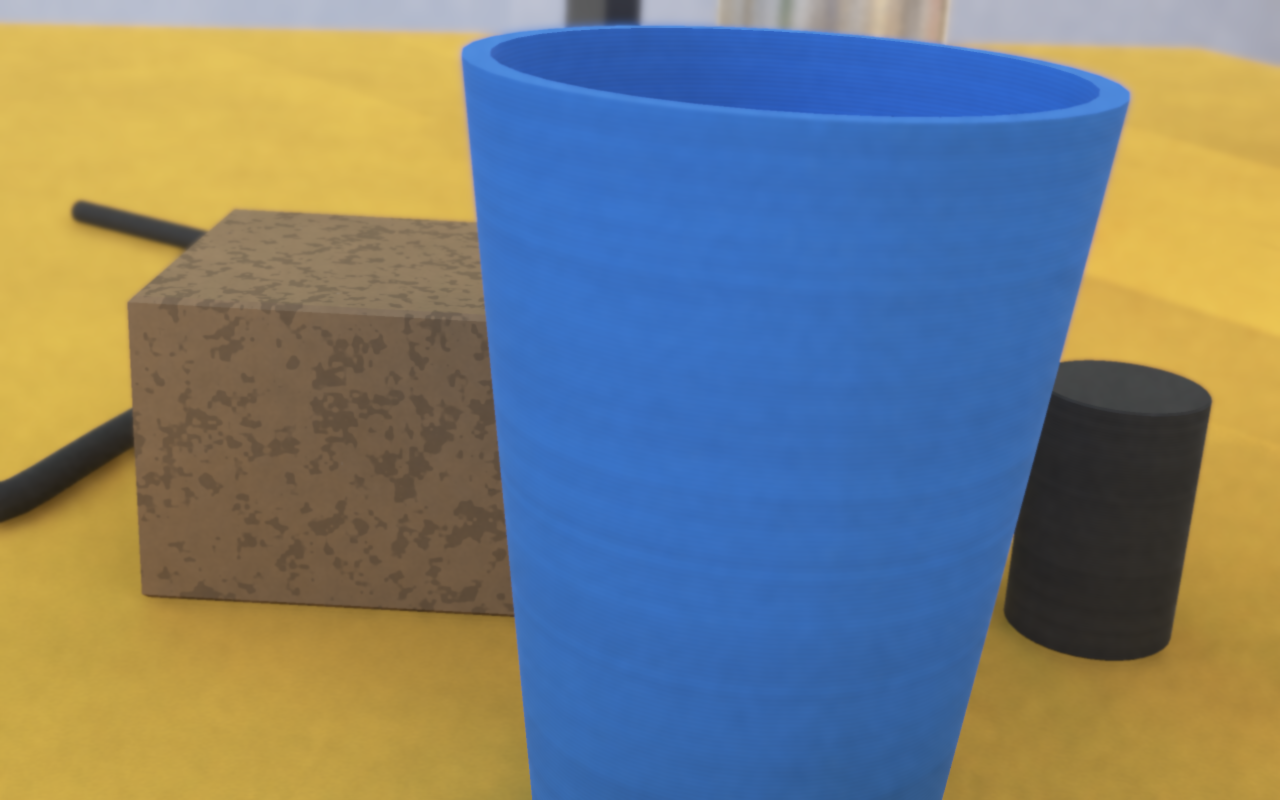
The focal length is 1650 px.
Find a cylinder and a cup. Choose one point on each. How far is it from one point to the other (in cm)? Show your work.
Cylinder: at (1108, 511), depth ≈ 23.7 cm
Cup: at (768, 387), depth ≈ 15.0 cm
Offset across the image ≈ 5.8 cm
Depth offset = 23.7 − 15.0 = 8.7 cm
Straight-line distance = √(offset across the image² + depth offset²) = √(5.8² + 8.7²) = 10.5 cm
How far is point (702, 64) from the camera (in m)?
0.201
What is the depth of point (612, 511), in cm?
16.1
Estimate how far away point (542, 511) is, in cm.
16.9
